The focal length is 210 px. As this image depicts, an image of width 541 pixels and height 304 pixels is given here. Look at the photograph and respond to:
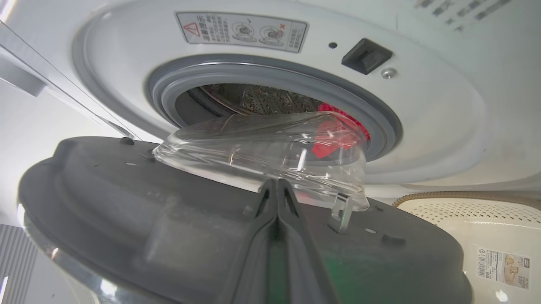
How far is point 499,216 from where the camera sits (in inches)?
14.13

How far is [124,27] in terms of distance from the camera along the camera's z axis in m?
0.153

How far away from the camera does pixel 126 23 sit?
14.8cm

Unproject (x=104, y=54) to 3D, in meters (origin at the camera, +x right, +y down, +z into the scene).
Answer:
(-0.154, -0.107, 0.189)

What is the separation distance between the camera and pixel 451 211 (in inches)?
14.77

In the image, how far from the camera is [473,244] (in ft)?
1.253

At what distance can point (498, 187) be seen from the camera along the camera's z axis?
289 millimetres

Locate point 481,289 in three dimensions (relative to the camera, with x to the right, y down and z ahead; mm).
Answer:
(401, 231, 366)

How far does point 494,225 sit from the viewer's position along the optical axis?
1.231 ft

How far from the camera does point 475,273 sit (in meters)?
0.375

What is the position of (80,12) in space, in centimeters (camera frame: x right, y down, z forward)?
(-12.9, -10.7, 13.4)

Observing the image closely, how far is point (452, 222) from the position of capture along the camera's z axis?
389mm
